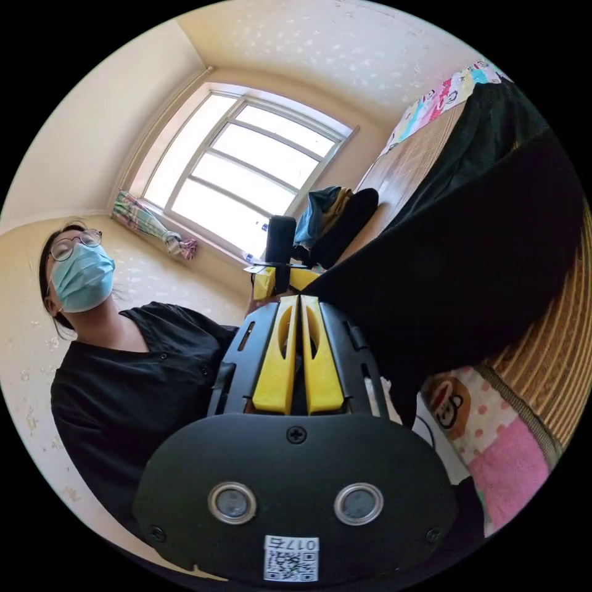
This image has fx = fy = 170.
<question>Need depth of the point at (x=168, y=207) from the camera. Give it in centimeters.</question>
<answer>155.7</answer>
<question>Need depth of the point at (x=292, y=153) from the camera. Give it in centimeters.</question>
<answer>149.9</answer>
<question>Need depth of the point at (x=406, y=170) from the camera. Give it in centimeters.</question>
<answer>45.6</answer>
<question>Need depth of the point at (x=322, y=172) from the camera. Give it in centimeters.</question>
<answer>141.4</answer>
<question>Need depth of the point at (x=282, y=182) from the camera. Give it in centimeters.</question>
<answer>159.5</answer>
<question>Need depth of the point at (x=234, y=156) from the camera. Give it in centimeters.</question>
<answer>145.6</answer>
